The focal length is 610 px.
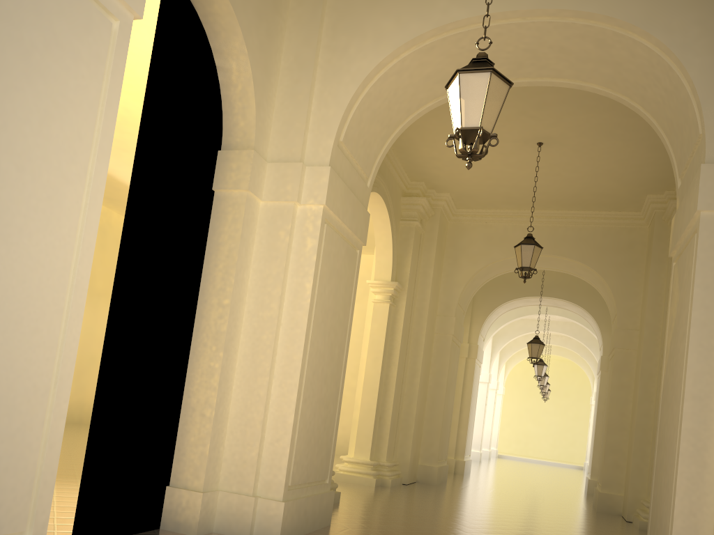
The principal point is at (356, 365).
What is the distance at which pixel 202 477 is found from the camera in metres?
6.16

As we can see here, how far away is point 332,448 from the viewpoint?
24.8 ft

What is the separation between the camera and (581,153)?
11.0 m

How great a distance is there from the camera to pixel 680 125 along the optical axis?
20.2ft

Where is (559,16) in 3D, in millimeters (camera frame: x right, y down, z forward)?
(2036, -3505, 6137)

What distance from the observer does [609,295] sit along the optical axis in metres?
14.1

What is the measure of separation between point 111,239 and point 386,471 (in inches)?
481

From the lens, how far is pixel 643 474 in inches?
474

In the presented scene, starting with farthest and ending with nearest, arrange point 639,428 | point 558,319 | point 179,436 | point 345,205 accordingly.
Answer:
point 558,319 > point 639,428 > point 345,205 > point 179,436

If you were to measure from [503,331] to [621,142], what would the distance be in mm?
17432

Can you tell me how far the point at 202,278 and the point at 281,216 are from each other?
1073 mm

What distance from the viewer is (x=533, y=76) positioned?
722 cm

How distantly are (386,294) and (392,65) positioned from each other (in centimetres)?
649

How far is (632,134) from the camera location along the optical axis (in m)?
10.1

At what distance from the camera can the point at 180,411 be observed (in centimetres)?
633

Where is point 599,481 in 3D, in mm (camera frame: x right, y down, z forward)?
(5524, 2651, 13922)

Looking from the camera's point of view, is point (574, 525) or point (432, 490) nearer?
point (574, 525)

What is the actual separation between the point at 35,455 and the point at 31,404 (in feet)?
0.92

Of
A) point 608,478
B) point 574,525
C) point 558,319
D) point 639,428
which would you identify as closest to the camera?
point 574,525

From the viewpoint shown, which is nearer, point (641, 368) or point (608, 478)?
point (641, 368)

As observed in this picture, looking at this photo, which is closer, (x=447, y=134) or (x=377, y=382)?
(x=447, y=134)

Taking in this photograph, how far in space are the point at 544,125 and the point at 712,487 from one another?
7.17 m

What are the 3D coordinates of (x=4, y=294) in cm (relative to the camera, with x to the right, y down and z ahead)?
(-172, -34, 298)
